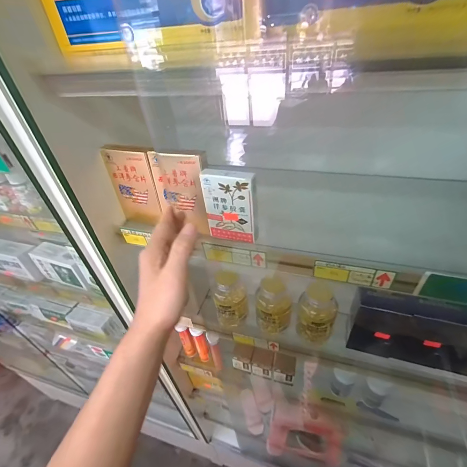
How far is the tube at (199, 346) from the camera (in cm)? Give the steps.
Endpoints: (194, 327), (207, 362)
Physical size ≈ 9.2 cm
Apparent size = √((207 − 194)² + (362 − 327)²) = 37 px
Focal length ≈ 270 px
Depth = focal length × physical size / apparent size = 270 × 9.2 / 37 = 67.1 cm
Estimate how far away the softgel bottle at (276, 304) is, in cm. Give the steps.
Endpoints: (273, 276), (273, 334)
Physical size ≈ 10.8 cm
Apparent size = 334 − 276 = 58 px
Depth = focal length × physical size / apparent size = 270 × 10.8 / 58 = 50.3 cm
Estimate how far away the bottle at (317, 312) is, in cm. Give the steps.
Endpoints: (317, 281), (317, 344)
Physical size ≈ 11.2 cm
Apparent size = 344 − 281 = 63 px
Depth = focal length × physical size / apparent size = 270 × 11.2 / 63 = 48.0 cm
